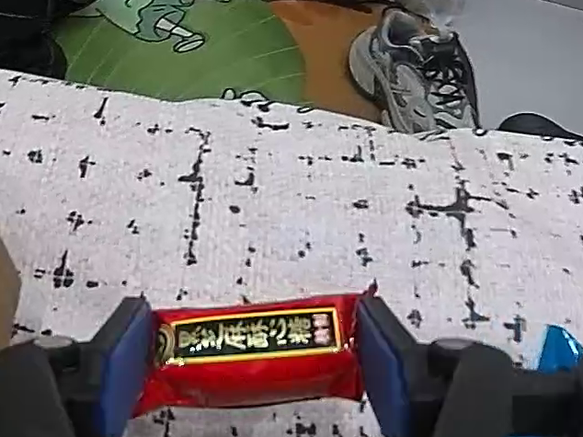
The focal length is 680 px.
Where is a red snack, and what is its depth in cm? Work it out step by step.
Location: (239, 356)
Edge pixels: (243, 305), (249, 404)
Apparent span = sqrt((249 - 243)^2 + (404 - 305)^2) = 99 px
Physical span ≈ 2.2 cm
Distance from the camera = focal length * physical span / apparent span = 680 * 2.2 / 99 = 15.1 cm
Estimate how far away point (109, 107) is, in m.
0.26
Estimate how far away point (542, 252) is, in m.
0.24
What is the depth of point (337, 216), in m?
0.24
